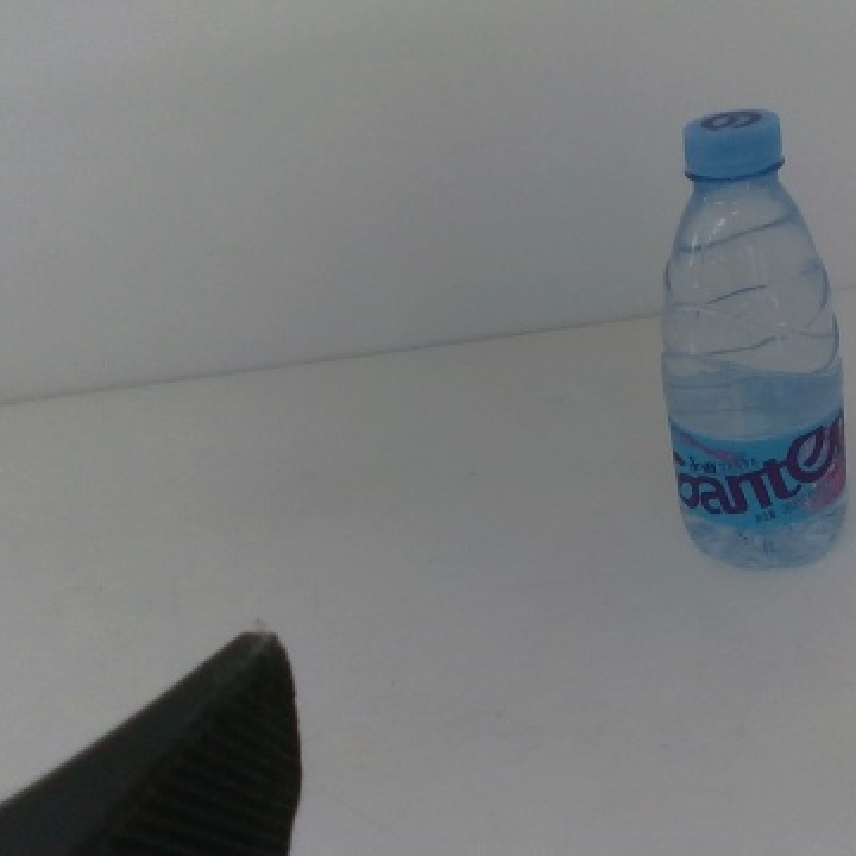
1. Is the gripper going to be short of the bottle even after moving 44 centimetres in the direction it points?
No.
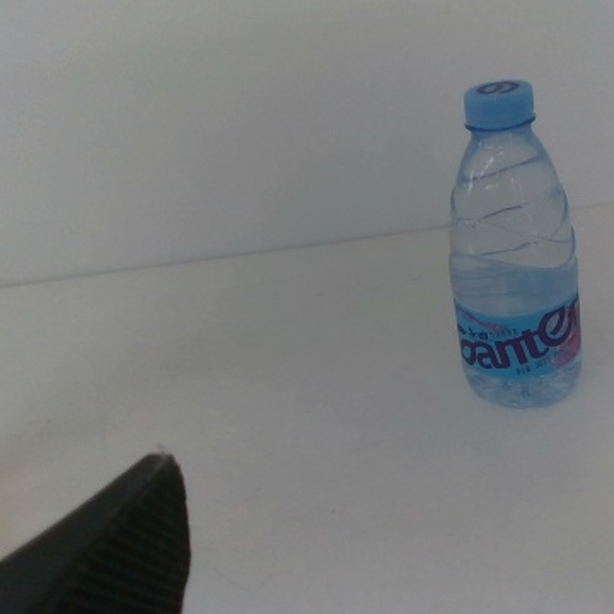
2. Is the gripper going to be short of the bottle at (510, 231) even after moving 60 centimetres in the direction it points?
No.
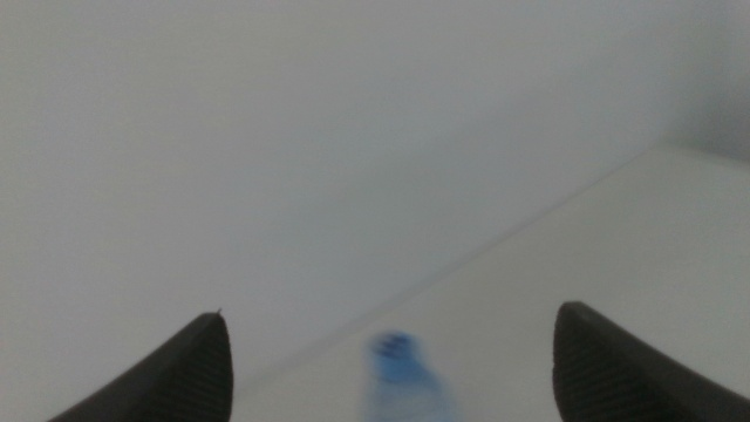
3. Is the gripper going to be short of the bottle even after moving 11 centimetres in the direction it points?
Yes.
